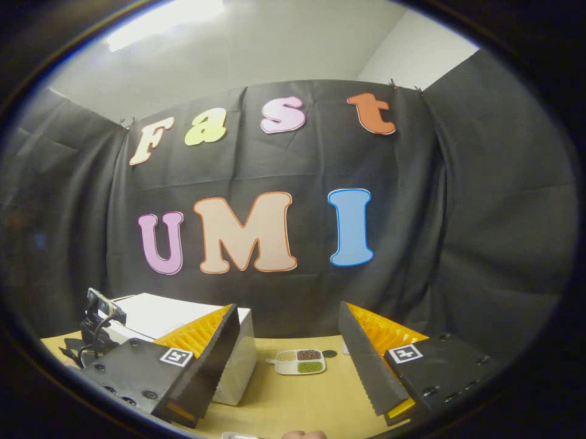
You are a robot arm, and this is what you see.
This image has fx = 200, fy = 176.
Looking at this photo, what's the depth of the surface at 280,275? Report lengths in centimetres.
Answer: 67.5 cm
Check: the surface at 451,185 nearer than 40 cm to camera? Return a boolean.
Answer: False
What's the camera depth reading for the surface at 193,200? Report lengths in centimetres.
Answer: 72.0 cm
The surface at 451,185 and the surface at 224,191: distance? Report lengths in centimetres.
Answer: 92.3 cm
